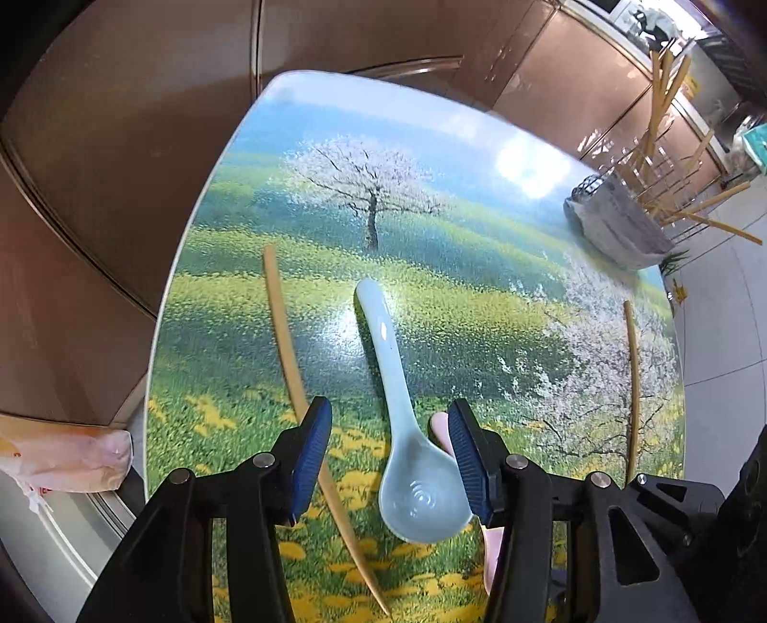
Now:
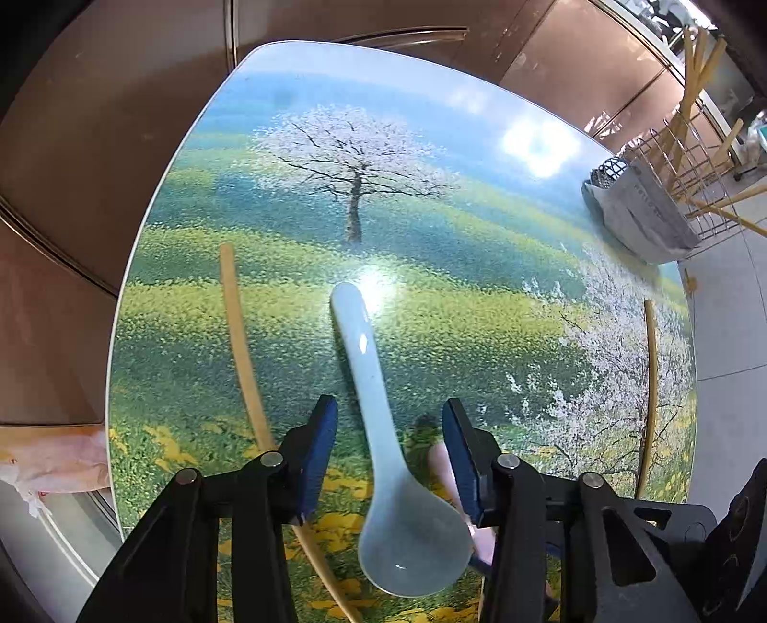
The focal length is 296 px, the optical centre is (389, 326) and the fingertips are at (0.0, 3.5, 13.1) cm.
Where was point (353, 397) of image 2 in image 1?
[373, 370]
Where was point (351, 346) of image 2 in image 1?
[373, 328]
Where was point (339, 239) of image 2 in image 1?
[360, 246]
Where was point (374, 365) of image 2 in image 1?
[392, 344]
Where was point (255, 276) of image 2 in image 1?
[293, 272]
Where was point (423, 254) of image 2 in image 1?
[427, 260]
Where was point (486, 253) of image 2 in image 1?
[478, 259]
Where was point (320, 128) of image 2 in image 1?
[341, 155]
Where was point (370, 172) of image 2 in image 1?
[383, 193]
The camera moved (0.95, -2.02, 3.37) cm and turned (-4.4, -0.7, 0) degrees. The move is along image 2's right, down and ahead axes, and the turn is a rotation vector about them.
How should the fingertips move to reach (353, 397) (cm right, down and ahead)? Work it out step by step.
In image 1: (373, 370)
Lens distortion: small
With the camera's turn undone = (373, 370) rotated by (4.4, 0.7, 0) degrees = (377, 347)
Shift in y = 347 - 397 = -50 px
Pixels from centre = 347 - 326 = 21 px
Depth = (focal length · move down - pixels from centre · move ahead) / shift = (296 · (-2.02) - 21 · 3.37) / (-50) = (-597.92 - 70.77) / (-50) = -668.69 / (-50) = 13.4 cm
Right of the camera = (x - centre x) · depth / focal length = (353 - 389) · 13.4 / 296 = -1.6 cm
Down from the camera = (y - centre y) · depth / focal length = (397 - 326) · 13.4 / 296 = 3.2 cm
From the fingertips = (right, down, depth) - fingertips = (-1.6, 3.2, 13.4) - (0.0, 3.5, 13.1) = (-1.6, -0.3, 0.3) cm
Between the fingers? yes
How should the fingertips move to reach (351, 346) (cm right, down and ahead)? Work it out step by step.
In image 1: (373, 328)
Lens distortion: small
With the camera's turn undone = (373, 328) rotated by (4.4, 0.7, 0) degrees = (377, 305)
Shift in y = 305 - 346 = -41 px
Pixels from centre = 305 - 326 = -21 px
Depth = (focal length · move down - pixels from centre · move ahead) / shift = (296 · (-2.02) - (-21) · 3.37) / (-41) = (-597.92 - (-70.77)) / (-41) = -527.15 / (-41) = 12.9 cm
Right of the camera = (x - centre x) · depth / focal length = (351 - 389) · 12.9 / 296 = -1.7 cm
Down from the camera = (y - centre y) · depth / focal length = (346 - 326) · 12.9 / 296 = 0.9 cm
From the fingertips = (right, down, depth) - fingertips = (-1.7, 0.9, 12.9) - (0.0, 3.5, 13.1) = (-1.7, -2.6, -0.2) cm
Between the fingers? no
